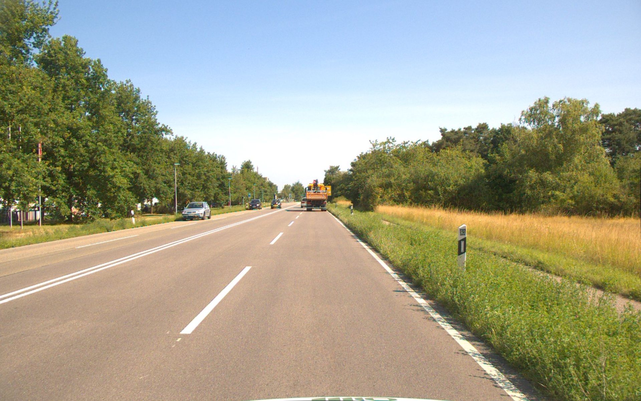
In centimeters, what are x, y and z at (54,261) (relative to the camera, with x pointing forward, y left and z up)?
(1399, 705, -160)

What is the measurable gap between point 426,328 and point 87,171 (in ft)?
158

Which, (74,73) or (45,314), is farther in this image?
(74,73)

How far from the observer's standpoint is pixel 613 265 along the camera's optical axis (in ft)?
34.3

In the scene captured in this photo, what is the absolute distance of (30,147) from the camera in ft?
103

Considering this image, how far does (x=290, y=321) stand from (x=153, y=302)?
7.75ft

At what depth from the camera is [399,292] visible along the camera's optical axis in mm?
8936

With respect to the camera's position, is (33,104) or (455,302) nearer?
(455,302)

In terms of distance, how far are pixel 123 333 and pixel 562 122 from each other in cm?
4876

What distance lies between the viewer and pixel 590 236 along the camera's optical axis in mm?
13091

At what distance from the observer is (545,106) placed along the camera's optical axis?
51914 mm

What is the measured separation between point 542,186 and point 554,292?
4609cm

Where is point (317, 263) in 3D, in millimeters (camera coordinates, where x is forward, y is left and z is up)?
(12824, 198, -1507)

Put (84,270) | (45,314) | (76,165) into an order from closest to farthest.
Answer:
(45,314) → (84,270) → (76,165)

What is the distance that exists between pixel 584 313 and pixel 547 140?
45781mm

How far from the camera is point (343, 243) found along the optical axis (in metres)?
18.8

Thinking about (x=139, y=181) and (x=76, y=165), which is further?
(x=139, y=181)

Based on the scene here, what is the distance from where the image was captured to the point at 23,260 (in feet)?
48.0

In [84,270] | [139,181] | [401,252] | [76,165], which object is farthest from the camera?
[139,181]

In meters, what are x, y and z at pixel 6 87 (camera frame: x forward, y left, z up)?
(29.16, 17.26, 5.65)

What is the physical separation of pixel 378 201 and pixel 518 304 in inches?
1969

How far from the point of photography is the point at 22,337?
235 inches

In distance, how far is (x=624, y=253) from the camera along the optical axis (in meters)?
11.6
